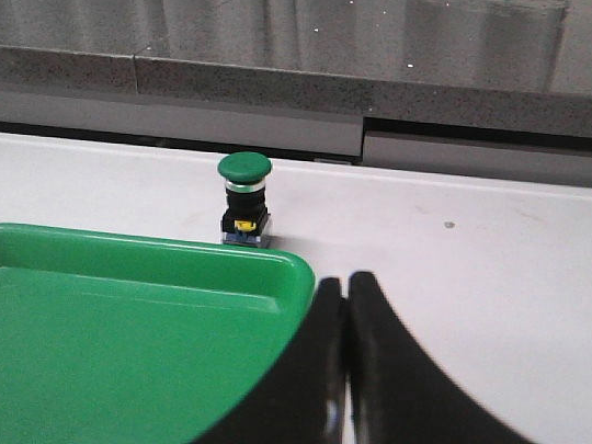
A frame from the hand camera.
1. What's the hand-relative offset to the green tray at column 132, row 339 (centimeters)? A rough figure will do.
left 13 cm; down 14 cm; forward 18 cm
